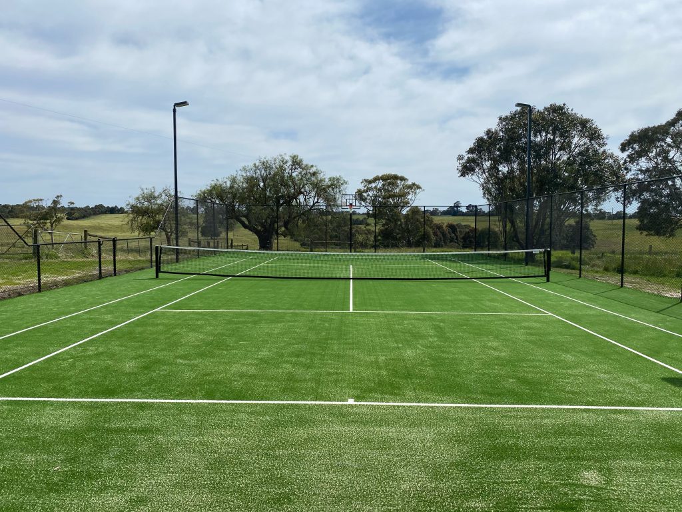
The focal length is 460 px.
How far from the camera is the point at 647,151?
1236 inches

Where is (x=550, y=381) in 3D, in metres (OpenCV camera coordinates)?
(2.66, 1.59, 5.88)

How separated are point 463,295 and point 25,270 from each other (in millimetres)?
18419

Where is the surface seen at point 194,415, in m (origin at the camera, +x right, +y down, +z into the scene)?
(-1.52, 1.65, 4.80)

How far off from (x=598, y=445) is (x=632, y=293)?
10.9m

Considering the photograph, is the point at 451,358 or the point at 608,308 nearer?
the point at 451,358

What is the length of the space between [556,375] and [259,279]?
481 inches

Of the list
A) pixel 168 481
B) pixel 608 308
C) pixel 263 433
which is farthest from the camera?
pixel 608 308

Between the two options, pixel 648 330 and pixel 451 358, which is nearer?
pixel 451 358

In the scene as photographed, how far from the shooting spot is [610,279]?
653 inches

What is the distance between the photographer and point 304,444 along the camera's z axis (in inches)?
163

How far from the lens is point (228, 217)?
33781 millimetres

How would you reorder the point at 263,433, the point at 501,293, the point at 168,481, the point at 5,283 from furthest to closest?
the point at 5,283
the point at 501,293
the point at 263,433
the point at 168,481

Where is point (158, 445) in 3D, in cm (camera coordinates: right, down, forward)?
(-163, 169, 413)

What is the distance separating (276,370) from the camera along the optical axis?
247 inches

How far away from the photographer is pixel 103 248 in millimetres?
37500

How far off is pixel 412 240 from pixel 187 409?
101 ft

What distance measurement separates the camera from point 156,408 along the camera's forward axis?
16.3 ft

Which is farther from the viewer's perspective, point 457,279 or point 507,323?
point 457,279

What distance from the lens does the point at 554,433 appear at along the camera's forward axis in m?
4.40

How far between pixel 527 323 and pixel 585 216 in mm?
12507

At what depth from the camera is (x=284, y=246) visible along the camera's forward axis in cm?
3375

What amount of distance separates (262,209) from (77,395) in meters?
30.4
